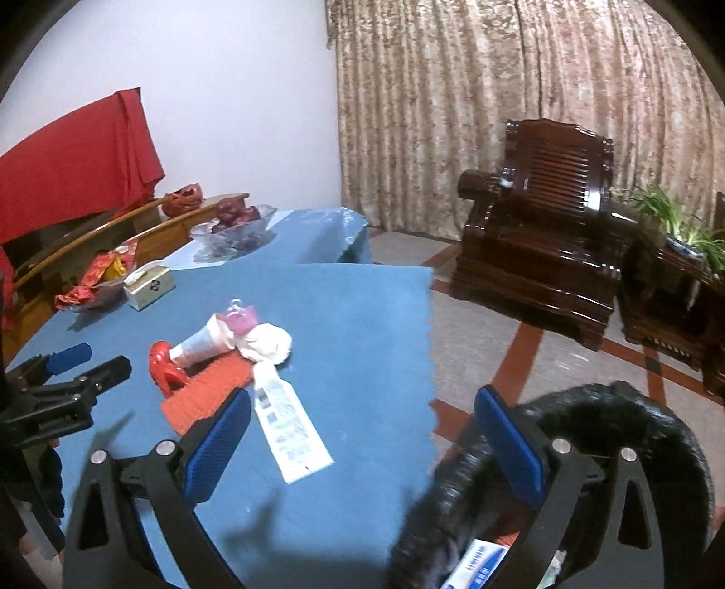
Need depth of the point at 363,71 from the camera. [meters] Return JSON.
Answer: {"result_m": 1.771}
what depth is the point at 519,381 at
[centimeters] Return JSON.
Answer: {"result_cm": 85.9}
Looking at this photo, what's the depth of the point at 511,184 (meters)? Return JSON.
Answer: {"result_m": 1.370}
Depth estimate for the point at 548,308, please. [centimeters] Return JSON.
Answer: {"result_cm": 101.5}
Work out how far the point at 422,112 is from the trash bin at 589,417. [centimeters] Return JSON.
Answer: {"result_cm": 224.5}
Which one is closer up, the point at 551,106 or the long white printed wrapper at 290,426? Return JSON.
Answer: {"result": "long white printed wrapper at 290,426"}
